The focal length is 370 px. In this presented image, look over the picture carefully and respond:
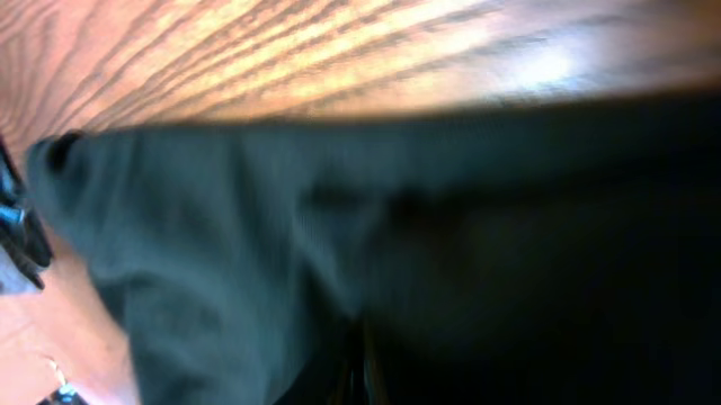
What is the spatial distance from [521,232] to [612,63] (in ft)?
0.13

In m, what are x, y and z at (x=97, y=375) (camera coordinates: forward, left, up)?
(0.493, 0.354, -0.238)

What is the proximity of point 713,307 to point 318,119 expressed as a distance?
0.10 metres

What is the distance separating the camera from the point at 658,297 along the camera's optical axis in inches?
2.95

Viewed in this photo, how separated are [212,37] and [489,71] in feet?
0.32

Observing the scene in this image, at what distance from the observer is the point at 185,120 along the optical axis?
156 millimetres

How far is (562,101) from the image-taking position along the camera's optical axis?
75 millimetres

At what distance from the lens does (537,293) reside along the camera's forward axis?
0.285ft

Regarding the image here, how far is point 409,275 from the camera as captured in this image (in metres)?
0.10

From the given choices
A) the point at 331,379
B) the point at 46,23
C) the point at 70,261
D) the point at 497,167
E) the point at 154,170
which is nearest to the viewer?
the point at 331,379

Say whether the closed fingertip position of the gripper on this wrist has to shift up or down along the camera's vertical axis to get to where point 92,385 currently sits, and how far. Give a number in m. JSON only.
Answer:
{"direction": "down", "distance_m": 0.244}

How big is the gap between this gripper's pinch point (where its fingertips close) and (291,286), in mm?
48

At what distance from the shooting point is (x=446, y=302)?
0.325 ft

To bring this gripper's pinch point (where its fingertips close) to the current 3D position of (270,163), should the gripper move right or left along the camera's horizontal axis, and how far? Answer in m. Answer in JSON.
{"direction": "left", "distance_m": 0.030}

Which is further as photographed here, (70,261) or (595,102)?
(70,261)

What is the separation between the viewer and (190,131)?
0.496 ft

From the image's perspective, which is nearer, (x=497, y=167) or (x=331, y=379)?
(x=331, y=379)

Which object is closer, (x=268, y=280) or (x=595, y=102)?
(x=595, y=102)

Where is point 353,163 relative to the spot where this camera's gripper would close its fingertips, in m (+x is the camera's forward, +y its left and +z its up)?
(0.013, 0.001, 0.046)

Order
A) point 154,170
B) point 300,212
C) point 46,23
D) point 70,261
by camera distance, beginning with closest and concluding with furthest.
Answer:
point 300,212, point 154,170, point 46,23, point 70,261

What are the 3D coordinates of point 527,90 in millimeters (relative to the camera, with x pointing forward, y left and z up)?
(79, -37, 24)

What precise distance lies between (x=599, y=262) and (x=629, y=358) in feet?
0.08

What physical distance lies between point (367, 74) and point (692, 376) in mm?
100

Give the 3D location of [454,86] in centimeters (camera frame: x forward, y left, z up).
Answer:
(8.8, -2.3, 2.8)

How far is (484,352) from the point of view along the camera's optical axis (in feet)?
0.32

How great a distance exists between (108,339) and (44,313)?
0.27m

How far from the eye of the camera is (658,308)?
0.08 m
